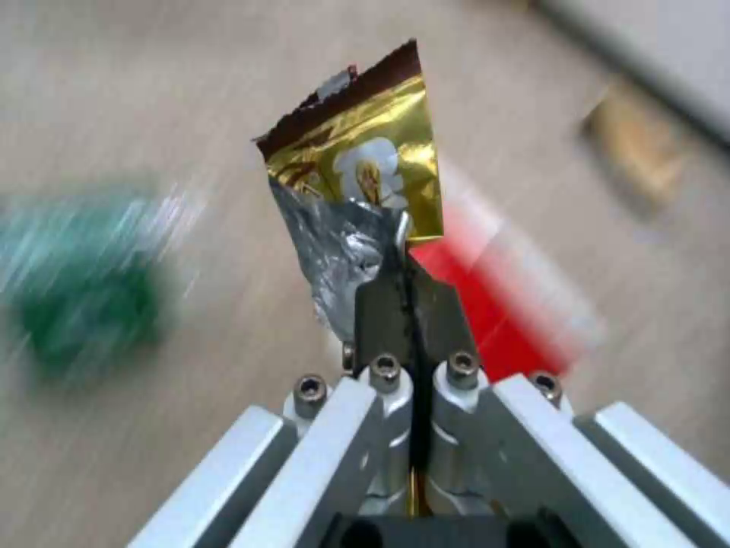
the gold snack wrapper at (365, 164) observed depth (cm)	13.0
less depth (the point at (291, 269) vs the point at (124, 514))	point at (124, 514)
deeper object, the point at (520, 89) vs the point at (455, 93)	point at (520, 89)
